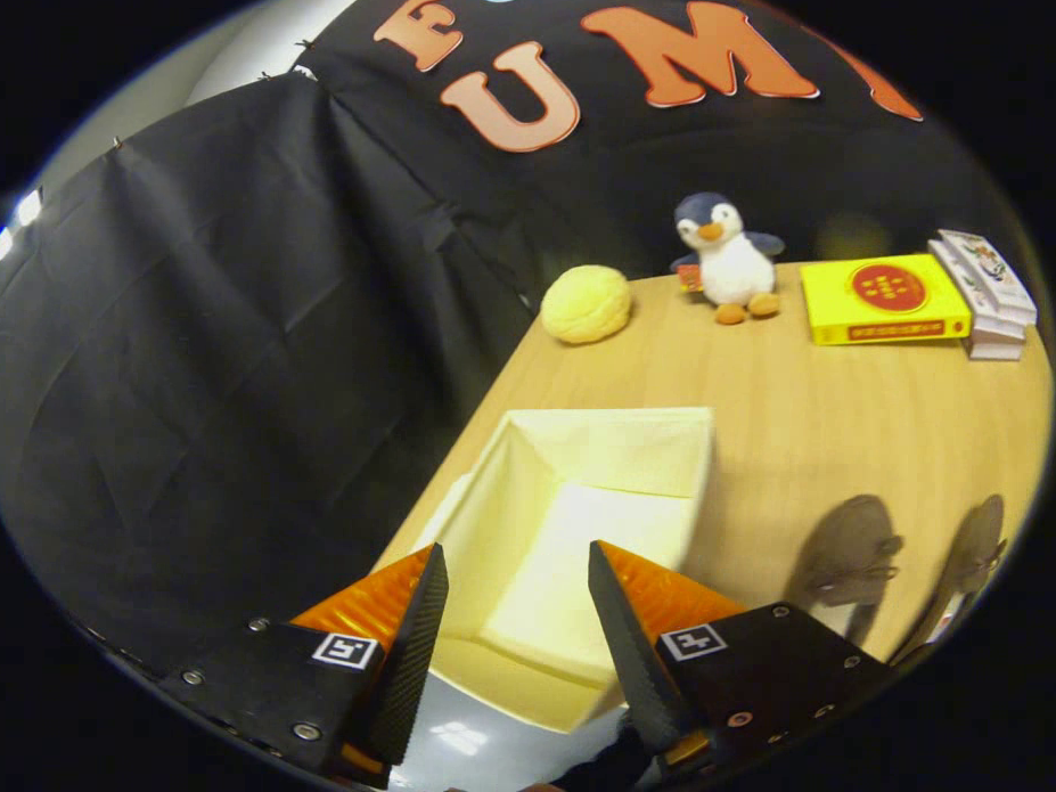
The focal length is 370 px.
- which way should the toy penguin move sideways to be horizontally centered in the image? one word please.
- left
- Is the yellow bun-shaped toy less than 110 millimeters wide from edge to edge? (Y/N)
- N
- What is the camera-frame offset (left/right, up/down, forward/back) of the toy penguin at (x=738, y=271) relative to the yellow bun-shaped toy at (x=586, y=300)? No need to be exact.
- right by 214 millimeters, up by 32 millimeters, back by 134 millimeters
